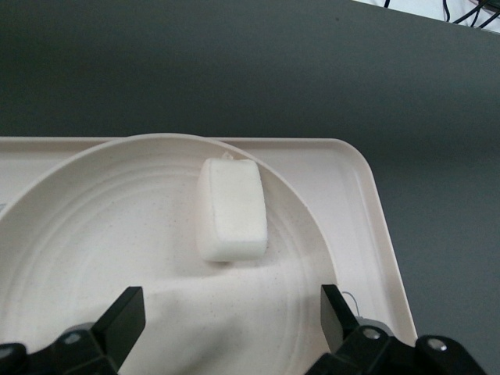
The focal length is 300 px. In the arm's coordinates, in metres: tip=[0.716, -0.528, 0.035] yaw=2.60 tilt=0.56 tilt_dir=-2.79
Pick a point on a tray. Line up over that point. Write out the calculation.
Tray: pixel (330, 176)
Going straight down, the gripper lands at: (217, 304)
Offset right in the picture ≈ 0.096 m
Offset up in the picture ≈ 0.101 m
Picture right, in the arm's axes = (cos(yaw), sin(yaw)) = (cos(2.60), sin(2.60)) = (-0.857, 0.516)
Picture up, in the arm's axes = (-sin(yaw), cos(yaw)) = (-0.516, -0.857)
Move = offset right × picture right + offset up × picture up = 0.096 × (-0.857, 0.516) + 0.101 × (-0.516, -0.857) = (-0.134, -0.037) m
Goal = tip + move = (0.716, -0.528) + (-0.134, -0.037) = (0.582, -0.565) m
Length of the move = √((-0.134)² + (-0.037)²) = 0.139 m
Lined up before moving (within 0.02 m)? 0.139 ≥ 0.02, so no
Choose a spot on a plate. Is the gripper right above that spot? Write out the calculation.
Plate: pixel (101, 226)
Going straight down, the gripper lands at: (217, 304)
Offset right in the picture ≈ -0.074 m
Offset up in the picture ≈ 0.046 m
Picture right, in the arm's axes = (cos(yaw), sin(yaw)) = (cos(2.60), sin(2.60)) = (-0.857, 0.516)
Picture up, in the arm's axes = (-sin(yaw), cos(yaw)) = (-0.516, -0.857)
Move = offset right × picture right + offset up × picture up = -0.074 × (-0.857, 0.516) + 0.046 × (-0.516, -0.857) = (0.040, -0.078) m
Goal = tip + move = (0.716, -0.528) + (0.040, -0.078) = (0.756, -0.606) m
Length of the move = √(0.040² + (-0.078)²) = 0.088 m
Lined up (within 0.02 m)? 0.088 ≥ 0.02, so no
